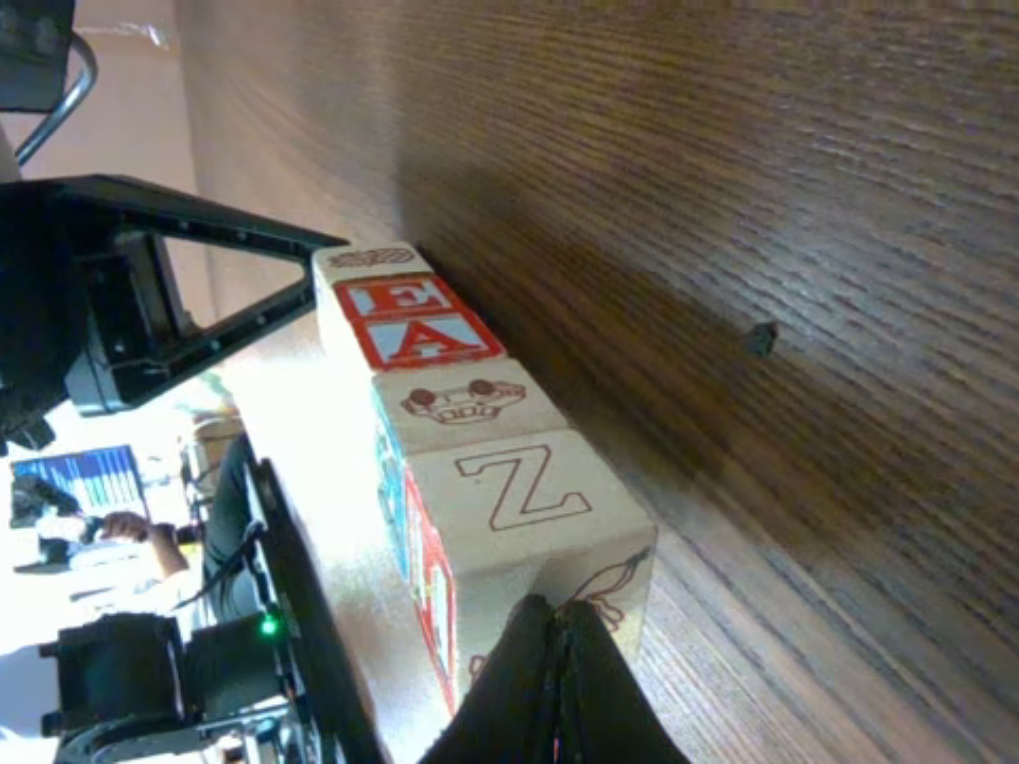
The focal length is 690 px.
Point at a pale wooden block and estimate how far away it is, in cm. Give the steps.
Position in the image: (457, 404)
Edges: (388, 415), (542, 389)
Size in the image = √((542 − 388)² + (415 − 389)²) = 156 px
True size ≈ 2.8 cm
Depth = focal length × true size / size in the image = 690 × 2.8 / 156 = 12.4 cm
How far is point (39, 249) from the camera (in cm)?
17.9
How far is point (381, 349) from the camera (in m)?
0.143
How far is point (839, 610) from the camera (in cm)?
9.6
